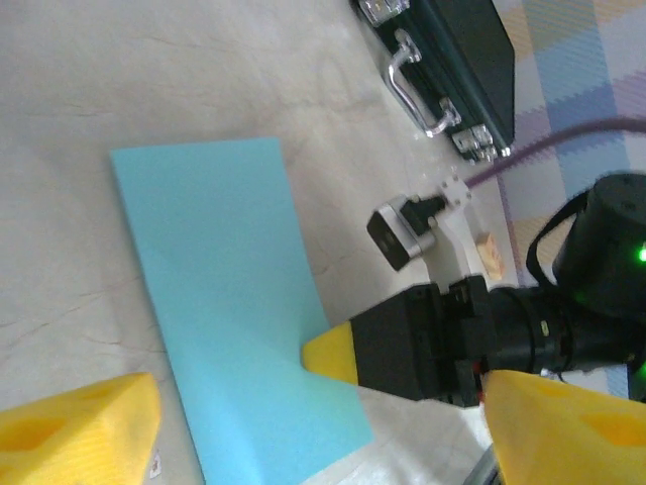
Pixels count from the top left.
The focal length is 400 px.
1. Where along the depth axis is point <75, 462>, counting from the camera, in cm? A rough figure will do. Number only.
6
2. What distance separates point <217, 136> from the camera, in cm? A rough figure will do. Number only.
24
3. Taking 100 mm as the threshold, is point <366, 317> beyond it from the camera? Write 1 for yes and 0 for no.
1
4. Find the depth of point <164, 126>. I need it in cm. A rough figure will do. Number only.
22
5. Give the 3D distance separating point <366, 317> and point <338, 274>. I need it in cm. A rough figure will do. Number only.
8
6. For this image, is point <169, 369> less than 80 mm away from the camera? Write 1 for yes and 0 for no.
0
